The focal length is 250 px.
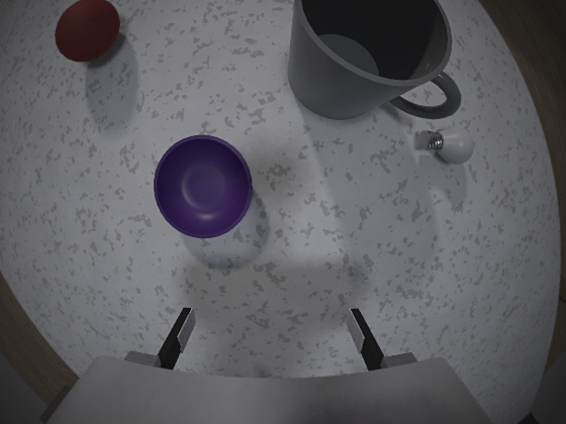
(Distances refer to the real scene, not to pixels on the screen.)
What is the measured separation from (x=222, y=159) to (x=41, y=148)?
0.236 metres

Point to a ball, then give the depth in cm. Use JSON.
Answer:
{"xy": [87, 29], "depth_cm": 12.2}

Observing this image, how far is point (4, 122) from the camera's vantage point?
0.177m

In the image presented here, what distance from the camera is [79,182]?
0.659ft

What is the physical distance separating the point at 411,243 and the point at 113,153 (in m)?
0.300

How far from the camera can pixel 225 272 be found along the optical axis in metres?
0.222

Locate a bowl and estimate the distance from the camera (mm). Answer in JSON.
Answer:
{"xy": [202, 186], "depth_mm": 202}

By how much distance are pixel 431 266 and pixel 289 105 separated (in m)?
0.208

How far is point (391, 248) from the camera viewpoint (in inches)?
8.68

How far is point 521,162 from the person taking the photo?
0.669 feet

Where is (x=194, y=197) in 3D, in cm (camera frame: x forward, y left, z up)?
(20.4, 7.5, 1.3)

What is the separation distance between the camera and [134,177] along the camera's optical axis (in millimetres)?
202

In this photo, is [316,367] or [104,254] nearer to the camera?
[104,254]

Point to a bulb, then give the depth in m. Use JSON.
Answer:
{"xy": [449, 143], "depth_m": 0.173}

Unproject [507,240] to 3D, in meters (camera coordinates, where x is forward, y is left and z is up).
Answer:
(0.224, -0.282, -0.033)

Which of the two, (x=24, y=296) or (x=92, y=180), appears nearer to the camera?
(x=92, y=180)

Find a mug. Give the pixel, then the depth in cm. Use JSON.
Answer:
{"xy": [371, 40], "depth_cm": 16.3}

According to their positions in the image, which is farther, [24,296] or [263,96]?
[24,296]

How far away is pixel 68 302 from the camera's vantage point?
23.1 cm

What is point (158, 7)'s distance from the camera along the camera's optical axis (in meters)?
0.168

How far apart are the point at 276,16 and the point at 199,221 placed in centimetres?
19.5
